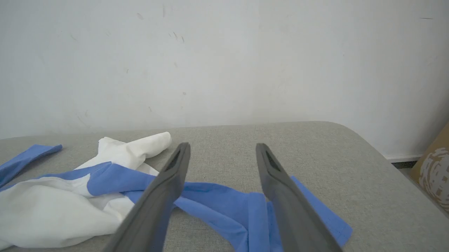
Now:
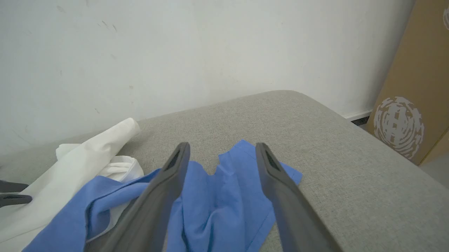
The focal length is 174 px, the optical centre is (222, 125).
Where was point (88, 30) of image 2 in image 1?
[158, 39]
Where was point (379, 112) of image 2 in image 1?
[429, 160]
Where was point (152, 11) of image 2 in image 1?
[219, 29]
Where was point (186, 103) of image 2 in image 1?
[229, 116]
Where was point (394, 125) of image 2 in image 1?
[444, 178]
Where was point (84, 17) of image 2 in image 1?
[158, 27]
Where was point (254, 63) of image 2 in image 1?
[305, 88]
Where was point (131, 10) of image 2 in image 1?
[200, 26]
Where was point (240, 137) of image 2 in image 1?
[288, 170]
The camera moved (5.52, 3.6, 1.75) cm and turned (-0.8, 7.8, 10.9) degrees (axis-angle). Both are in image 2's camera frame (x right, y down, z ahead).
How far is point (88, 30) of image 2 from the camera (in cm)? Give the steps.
Match in image 1: (158, 39)
Lens distortion: too large to triangulate
Depth by eye ≈ 40.8 cm
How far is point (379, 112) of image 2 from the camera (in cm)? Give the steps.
Match in image 1: (429, 160)
Lens distortion: too large to triangulate
Depth by eye ≈ 66.9 cm
